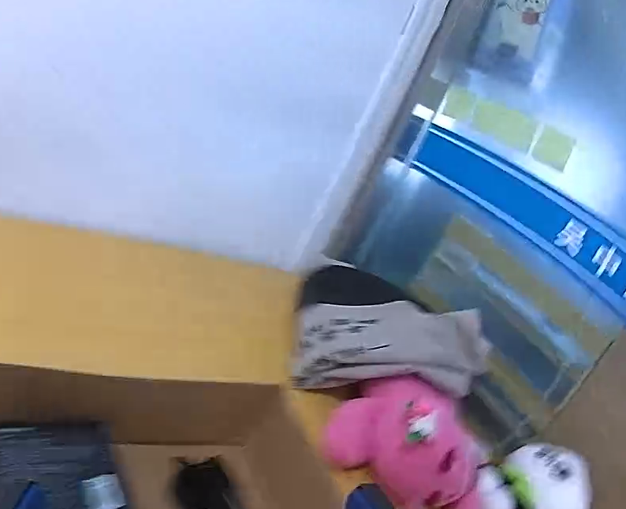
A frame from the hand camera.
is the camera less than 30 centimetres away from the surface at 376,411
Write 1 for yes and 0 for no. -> 0
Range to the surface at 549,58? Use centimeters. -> 83.4
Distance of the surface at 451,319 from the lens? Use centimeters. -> 63.2
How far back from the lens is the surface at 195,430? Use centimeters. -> 41.3
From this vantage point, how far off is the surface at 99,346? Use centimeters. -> 49.7
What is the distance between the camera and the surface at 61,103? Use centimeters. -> 65.2
